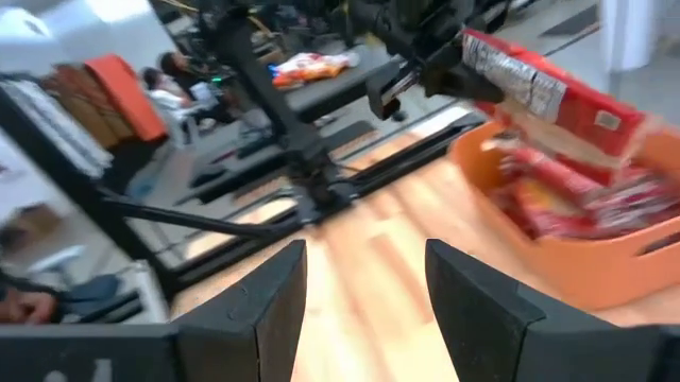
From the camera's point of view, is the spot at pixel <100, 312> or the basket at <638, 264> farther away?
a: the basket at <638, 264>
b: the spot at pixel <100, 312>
b
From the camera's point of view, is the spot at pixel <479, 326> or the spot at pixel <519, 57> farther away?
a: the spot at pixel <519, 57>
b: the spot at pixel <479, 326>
a
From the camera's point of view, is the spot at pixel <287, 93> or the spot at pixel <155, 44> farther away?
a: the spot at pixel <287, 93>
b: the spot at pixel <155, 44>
b
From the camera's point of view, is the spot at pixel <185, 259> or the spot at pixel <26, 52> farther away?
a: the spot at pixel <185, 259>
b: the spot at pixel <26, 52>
b
